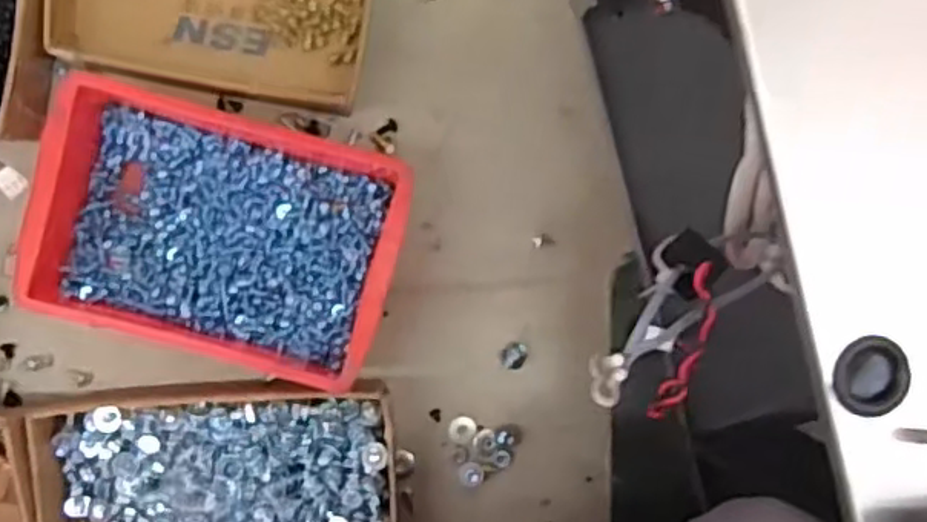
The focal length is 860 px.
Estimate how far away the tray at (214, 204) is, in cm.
49.7
